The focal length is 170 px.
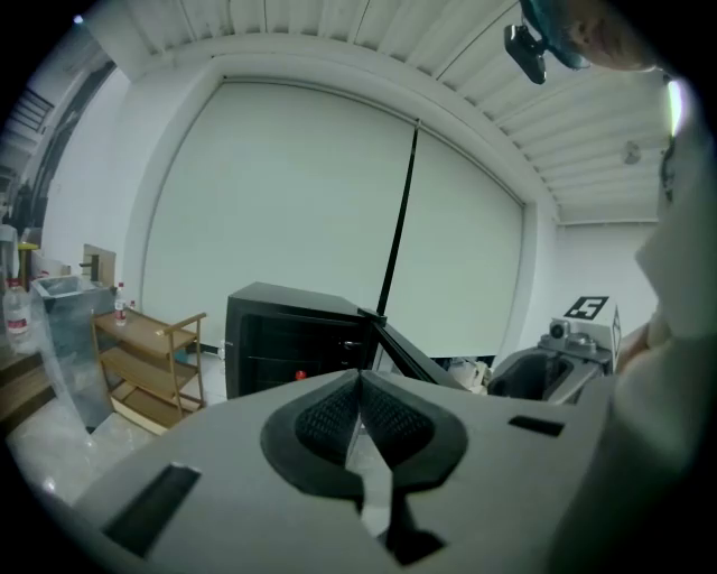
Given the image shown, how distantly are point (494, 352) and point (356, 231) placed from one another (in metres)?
2.13

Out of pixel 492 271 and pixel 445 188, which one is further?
pixel 492 271

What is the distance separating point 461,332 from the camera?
1433mm

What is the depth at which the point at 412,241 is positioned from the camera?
119.6 cm

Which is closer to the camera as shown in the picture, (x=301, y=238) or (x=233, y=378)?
(x=233, y=378)

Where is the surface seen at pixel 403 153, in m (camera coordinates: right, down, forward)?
(0.366, -1.077, 1.119)

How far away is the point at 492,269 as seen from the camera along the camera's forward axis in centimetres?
148.7

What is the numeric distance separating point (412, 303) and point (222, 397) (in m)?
1.41

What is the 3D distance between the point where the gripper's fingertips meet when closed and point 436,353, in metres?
1.54

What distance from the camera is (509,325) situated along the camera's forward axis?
166.7 centimetres

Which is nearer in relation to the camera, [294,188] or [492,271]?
[294,188]

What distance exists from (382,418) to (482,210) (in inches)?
78.18

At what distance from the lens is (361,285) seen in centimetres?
115.1

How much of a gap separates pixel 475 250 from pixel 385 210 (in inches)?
38.02

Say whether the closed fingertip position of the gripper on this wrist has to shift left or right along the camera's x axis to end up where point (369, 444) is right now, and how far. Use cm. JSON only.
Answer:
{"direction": "right", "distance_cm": 5.1}

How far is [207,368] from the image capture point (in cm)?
83.4

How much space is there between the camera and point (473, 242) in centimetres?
137.3

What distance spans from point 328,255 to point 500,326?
6.818 ft

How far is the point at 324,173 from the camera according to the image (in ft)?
3.24

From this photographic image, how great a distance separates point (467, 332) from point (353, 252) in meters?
1.34

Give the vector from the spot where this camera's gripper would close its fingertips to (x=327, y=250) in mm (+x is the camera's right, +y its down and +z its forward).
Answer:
(-203, -291, 951)

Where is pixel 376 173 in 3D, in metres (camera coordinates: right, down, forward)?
(0.137, -0.828, 1.084)

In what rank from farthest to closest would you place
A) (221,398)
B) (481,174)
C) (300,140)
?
(481,174)
(300,140)
(221,398)

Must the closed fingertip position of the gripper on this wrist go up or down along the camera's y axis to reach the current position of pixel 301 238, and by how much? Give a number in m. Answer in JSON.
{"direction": "up", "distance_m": 0.363}

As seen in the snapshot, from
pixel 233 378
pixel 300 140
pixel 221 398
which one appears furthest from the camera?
pixel 300 140

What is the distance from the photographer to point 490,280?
4.894 feet

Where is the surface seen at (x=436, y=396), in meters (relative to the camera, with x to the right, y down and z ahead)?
(0.033, 0.046, 0.060)
